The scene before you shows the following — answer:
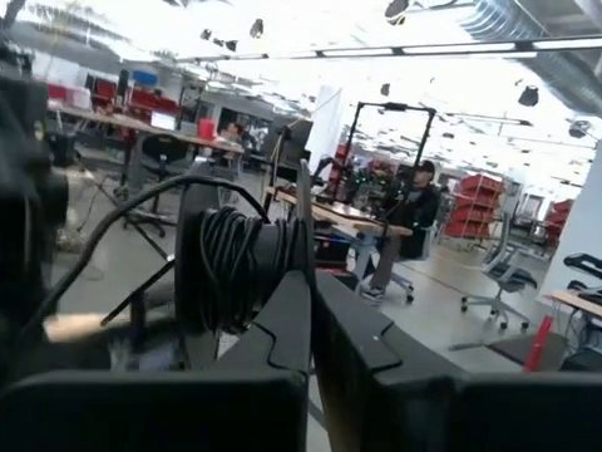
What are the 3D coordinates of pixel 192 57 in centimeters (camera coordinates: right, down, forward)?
(-143.1, -222.2, 518.7)

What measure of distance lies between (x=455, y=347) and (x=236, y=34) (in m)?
4.452

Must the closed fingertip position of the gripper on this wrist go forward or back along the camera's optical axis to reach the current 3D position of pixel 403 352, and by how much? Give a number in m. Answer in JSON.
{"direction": "back", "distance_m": 0.045}

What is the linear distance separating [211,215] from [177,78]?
18.231 feet

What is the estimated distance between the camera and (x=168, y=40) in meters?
5.060

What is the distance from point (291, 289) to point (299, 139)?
13.030ft

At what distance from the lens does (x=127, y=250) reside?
3.298 metres

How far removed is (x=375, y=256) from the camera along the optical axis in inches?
140.07

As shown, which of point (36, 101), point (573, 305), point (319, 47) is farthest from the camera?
point (319, 47)

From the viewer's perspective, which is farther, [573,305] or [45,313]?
[573,305]

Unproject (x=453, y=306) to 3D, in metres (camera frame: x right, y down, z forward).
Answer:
(1.506, 0.804, 4.153)

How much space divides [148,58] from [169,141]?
1854mm

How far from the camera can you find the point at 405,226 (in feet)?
11.998

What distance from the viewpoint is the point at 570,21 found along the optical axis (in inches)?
143.90

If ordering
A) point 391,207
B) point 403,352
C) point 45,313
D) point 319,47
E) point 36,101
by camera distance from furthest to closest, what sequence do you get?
point 319,47 > point 391,207 > point 36,101 > point 45,313 > point 403,352

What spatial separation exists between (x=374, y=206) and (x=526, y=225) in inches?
99.80

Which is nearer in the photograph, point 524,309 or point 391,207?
point 391,207

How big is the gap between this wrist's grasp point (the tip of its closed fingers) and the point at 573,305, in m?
2.803

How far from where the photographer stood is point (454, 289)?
474.3 cm

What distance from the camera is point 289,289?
0.294ft

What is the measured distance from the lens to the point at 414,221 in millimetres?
3691

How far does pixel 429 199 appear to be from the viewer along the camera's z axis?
145.19 inches

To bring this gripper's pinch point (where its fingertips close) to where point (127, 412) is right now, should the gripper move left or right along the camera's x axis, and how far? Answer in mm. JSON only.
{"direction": "left", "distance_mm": 16}

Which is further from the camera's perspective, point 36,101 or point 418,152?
point 418,152

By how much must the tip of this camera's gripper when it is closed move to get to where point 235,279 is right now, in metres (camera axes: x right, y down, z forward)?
(-0.021, -0.002, 0.008)

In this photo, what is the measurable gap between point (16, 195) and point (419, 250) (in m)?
3.798

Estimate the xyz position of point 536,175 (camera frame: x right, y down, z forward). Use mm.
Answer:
(2826, -615, 5091)
